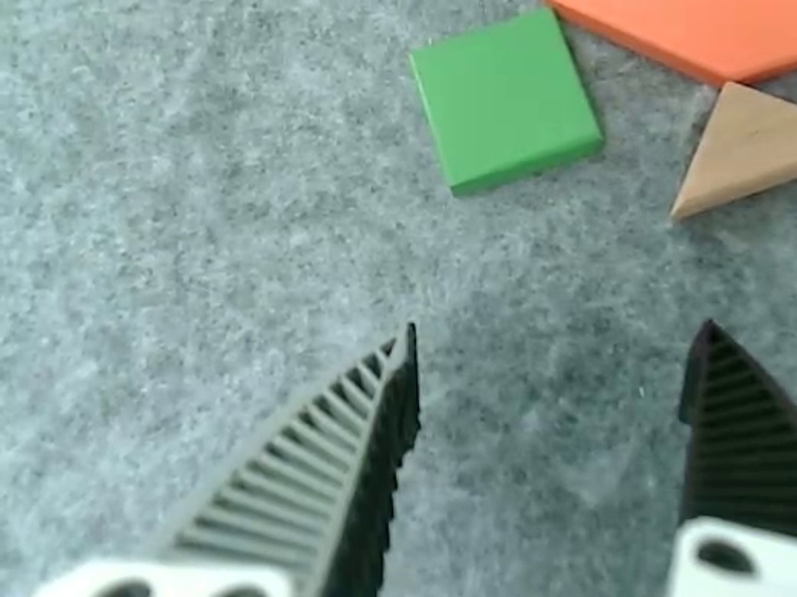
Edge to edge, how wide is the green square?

around 32 mm

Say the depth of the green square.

around 144 mm

